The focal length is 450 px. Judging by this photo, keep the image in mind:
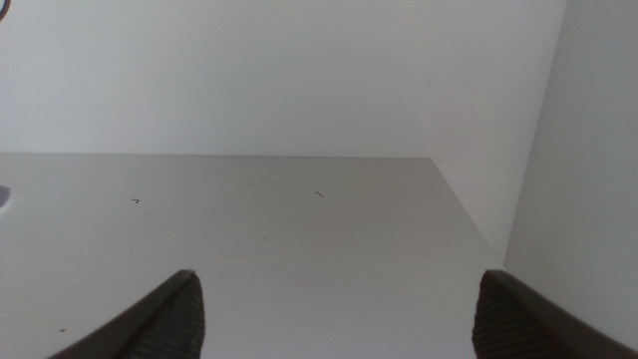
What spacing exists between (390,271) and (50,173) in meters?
0.468

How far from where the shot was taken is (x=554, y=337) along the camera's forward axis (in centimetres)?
8.3

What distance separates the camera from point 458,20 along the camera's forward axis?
597 mm

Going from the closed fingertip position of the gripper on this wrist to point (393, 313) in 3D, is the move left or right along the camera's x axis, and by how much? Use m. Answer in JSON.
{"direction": "right", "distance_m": 0.056}

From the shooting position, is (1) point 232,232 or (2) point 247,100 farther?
(2) point 247,100

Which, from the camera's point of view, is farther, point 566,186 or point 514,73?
point 514,73

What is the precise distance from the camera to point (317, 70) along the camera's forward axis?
0.622 m

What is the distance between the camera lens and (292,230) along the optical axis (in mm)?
493

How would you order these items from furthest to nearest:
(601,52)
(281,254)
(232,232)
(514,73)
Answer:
(514,73)
(601,52)
(232,232)
(281,254)

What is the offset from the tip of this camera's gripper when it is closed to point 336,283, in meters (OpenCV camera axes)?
(0.009, 0.065, 0.295)

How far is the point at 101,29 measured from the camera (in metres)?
0.589

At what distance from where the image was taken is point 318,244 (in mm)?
470

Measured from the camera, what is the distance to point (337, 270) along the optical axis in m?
0.431

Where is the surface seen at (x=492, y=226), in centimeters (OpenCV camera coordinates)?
(28.7, 8.0, 74.8)

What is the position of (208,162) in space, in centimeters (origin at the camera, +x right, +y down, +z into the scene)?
(-16.0, -2.4, 65.4)

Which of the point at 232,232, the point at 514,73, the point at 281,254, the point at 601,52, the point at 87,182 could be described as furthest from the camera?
the point at 514,73

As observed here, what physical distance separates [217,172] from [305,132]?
140mm

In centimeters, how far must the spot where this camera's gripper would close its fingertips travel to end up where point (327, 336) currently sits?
25.3

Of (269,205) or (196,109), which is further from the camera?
(196,109)

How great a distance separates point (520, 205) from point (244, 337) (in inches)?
20.65

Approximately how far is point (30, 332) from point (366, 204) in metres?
0.357

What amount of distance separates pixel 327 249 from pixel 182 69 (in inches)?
13.08

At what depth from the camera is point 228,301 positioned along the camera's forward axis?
387mm

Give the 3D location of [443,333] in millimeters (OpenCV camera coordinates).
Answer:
(99, 123, 361)

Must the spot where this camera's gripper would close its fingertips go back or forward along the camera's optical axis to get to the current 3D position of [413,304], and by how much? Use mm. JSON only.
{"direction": "forward", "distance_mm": 272}

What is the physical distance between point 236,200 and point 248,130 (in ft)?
0.479

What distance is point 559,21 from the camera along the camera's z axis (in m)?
0.602
